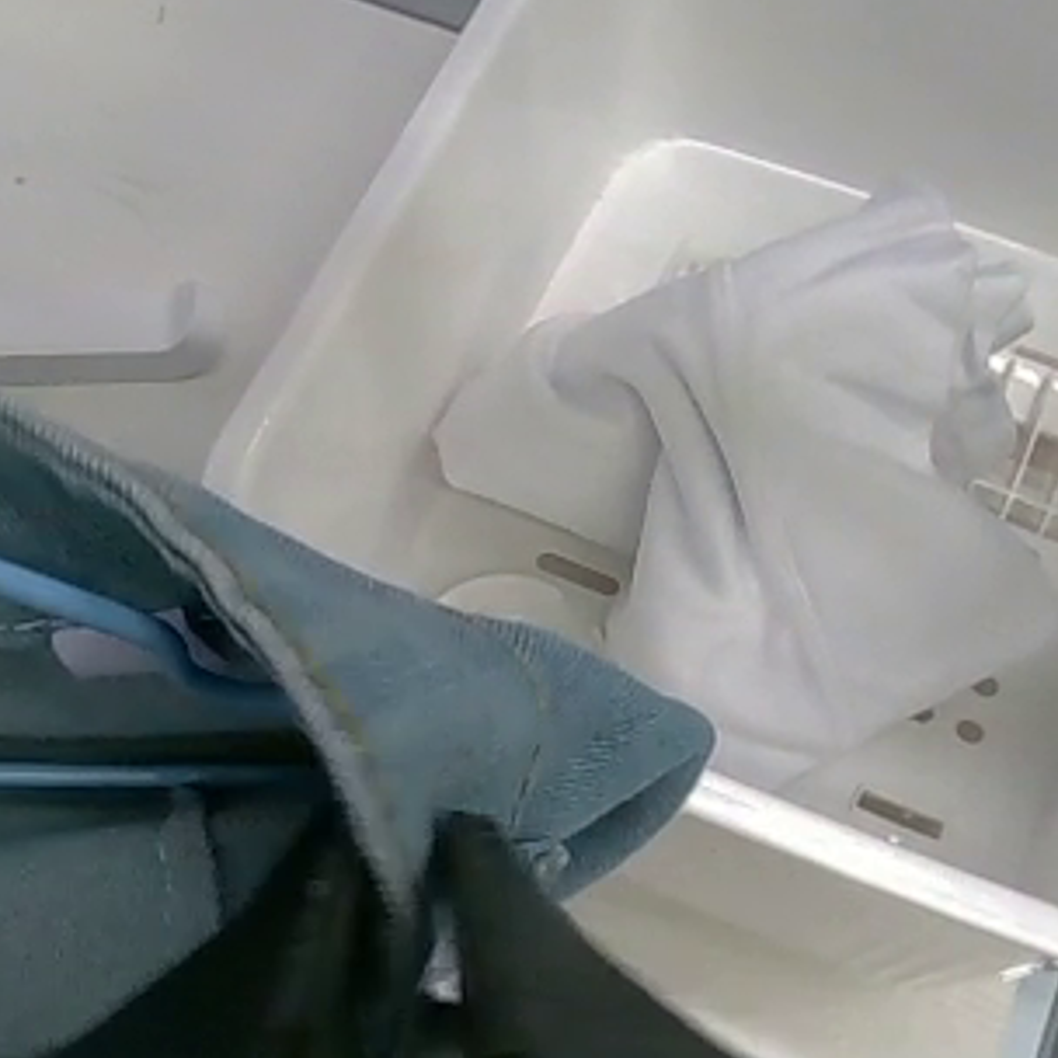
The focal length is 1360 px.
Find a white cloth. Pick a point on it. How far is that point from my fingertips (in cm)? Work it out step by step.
Where the fingertips would meet: at (412, 850), depth ≈ 14.9 cm
White cloth: at (767, 426), depth ≈ 38.2 cm
Ahead = object depth − fingertip depth = 38.2 − 14.9 = 23.3 cm
Right of the fingertips ≈ 9.7 cm
Down from the fingertips ≈ -8.9 cm
Distance = √(ahead² + right² + down²) = √(23.3² + 9.7² + (-8.9)²) = 26.8 cm
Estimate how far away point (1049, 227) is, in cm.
53.4
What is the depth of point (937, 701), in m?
0.424
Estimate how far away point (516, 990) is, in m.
0.094
